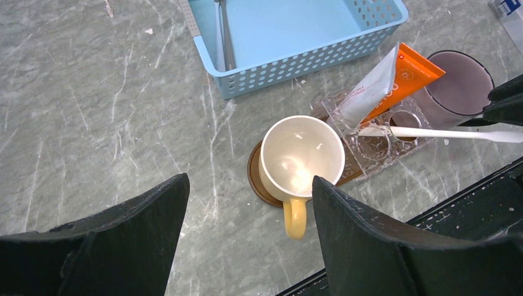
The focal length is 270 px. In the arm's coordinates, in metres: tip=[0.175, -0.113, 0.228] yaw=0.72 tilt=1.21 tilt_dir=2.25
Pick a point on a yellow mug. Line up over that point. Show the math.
Yellow mug: pixel (302, 153)
Going straight down, the gripper lands at: (238, 214)
Gap right in the picture ≈ 0.073 m
Gap up in the picture ≈ 0.068 m
Picture right, in the arm's axes = (cos(yaw), sin(yaw)) = (cos(0.72), sin(0.72)) = (0.752, 0.659)
Picture up, in the arm's axes = (-sin(yaw), cos(yaw)) = (-0.659, 0.752)
Move = gap right · picture right + gap up · picture up = 0.073 · (0.752, 0.659) + 0.068 · (-0.659, 0.752) = (0.010, 0.099) m
Target = tip + move = (0.175, -0.113) + (0.010, 0.099) = (0.185, -0.014) m
Length of the move = √(0.010² + 0.099²) = 0.100 m
Lined up already (within 0.02 m)? 0.100 ≥ 0.02, so no
